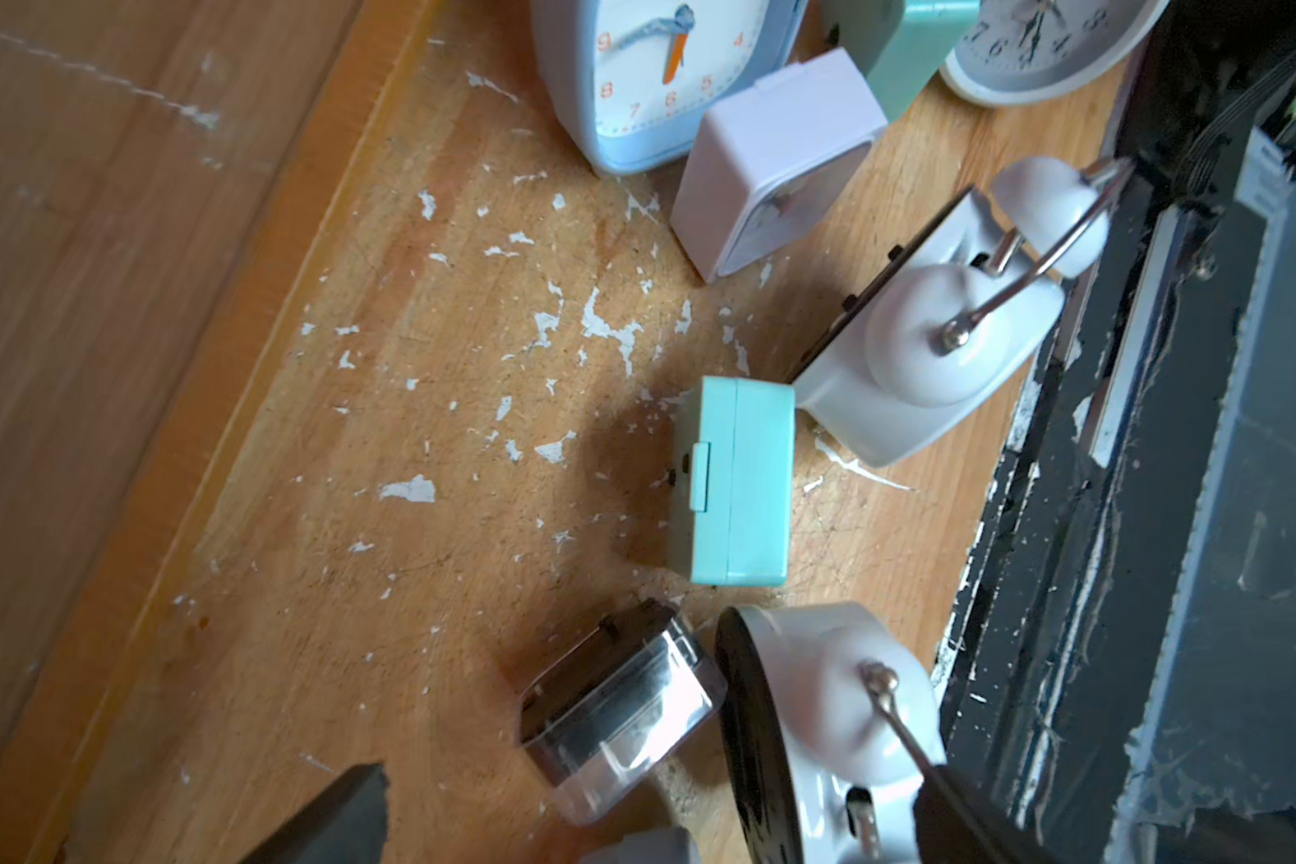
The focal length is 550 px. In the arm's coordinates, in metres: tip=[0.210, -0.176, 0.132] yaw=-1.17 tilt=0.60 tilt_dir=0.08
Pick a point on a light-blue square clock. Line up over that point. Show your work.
Light-blue square clock: pixel (735, 419)
Spot straight below the gripper: (597, 692)
Gap right in the picture: about 0.041 m
Gap up in the picture: about 0.074 m
Picture right, in the arm's axes = (cos(yaw), sin(yaw)) = (cos(-1.17), sin(-1.17)) = (0.390, -0.921)
Picture up, in the arm's axes = (-sin(yaw), cos(yaw)) = (0.921, 0.390)
Move = gap right * picture right + gap up * picture up = 0.041 * (0.390, -0.921) + 0.074 * (0.921, 0.390) = (0.084, -0.009) m
Goal = tip + move = (0.210, -0.176) + (0.084, -0.009) = (0.294, -0.185) m
Length of the move = sqrt(0.084^2 + (-0.009)^2) = 0.084 m
Lined up before the move (within 0.02 m)? 0.084 >= 0.02, so no
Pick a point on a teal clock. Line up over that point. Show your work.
Teal clock: pixel (900, 39)
Spot straight below the gripper: (597, 692)
Gap right in the picture: about 0.111 m
Gap up in the picture: about 0.210 m
Picture right, in the arm's axes = (cos(yaw), sin(yaw)) = (cos(-1.17), sin(-1.17)) = (0.390, -0.921)
Picture up, in the arm's axes = (-sin(yaw), cos(yaw)) = (0.921, 0.390)
Move = gap right * picture right + gap up * picture up = 0.111 * (0.390, -0.921) + 0.210 * (0.921, 0.390) = (0.237, -0.020) m
Goal = tip + move = (0.210, -0.176) + (0.237, -0.020) = (0.447, -0.196) m
Length of the move = sqrt(0.237^2 + (-0.020)^2) = 0.238 m
Lined up before the move (within 0.02 m)? 0.238 >= 0.02, so no
